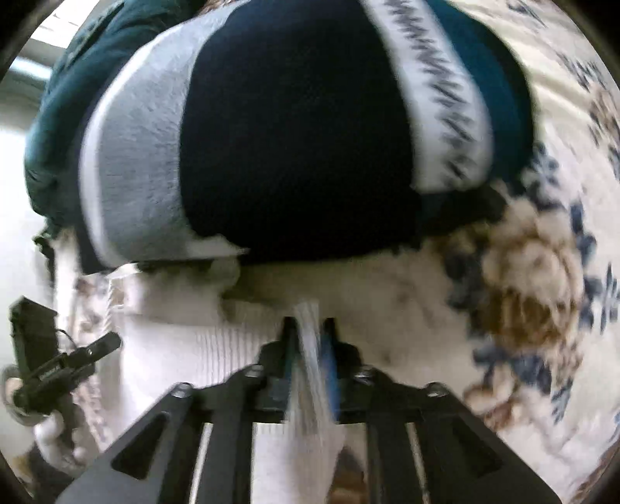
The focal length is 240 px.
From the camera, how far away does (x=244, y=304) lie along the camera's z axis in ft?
0.480

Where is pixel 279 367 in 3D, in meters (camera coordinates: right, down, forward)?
(-0.011, 0.038, 0.084)

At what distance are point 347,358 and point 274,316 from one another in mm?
66

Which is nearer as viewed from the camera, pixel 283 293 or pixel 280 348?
pixel 280 348

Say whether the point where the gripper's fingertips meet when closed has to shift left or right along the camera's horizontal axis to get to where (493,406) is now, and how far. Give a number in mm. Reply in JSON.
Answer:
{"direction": "right", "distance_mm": 124}

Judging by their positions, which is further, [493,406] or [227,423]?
[493,406]

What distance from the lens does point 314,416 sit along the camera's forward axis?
0.376ft

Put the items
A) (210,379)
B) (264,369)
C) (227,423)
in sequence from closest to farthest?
(227,423) → (264,369) → (210,379)

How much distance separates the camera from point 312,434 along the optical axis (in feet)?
0.373

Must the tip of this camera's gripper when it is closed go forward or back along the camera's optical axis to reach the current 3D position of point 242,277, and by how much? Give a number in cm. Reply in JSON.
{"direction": "forward", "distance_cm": 3.0}

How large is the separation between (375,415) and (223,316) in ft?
0.362

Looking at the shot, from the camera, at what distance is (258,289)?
6.15 inches

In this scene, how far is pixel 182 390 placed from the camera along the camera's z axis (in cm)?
6.7

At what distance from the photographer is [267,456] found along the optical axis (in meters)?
0.109

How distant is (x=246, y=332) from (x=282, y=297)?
0.106 ft

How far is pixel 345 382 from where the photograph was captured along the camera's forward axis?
7.5 cm

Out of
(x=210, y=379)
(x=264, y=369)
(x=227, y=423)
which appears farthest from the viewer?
(x=210, y=379)

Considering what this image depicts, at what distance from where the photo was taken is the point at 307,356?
11.9cm

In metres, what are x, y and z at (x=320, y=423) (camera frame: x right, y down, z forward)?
(0.006, 0.089, 0.115)

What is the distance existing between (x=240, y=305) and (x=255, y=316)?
0.012 meters

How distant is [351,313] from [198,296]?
3.90 inches

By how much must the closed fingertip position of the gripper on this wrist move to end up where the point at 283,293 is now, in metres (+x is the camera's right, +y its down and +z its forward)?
(-0.018, -0.018, 0.025)

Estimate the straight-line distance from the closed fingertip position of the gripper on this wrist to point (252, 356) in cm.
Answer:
3.8

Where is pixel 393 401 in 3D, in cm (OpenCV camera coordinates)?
(2.7, 4.4, 6.5)

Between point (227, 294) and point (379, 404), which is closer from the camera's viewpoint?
point (379, 404)

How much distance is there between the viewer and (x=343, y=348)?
0.317 ft

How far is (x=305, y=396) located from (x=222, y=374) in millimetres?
51
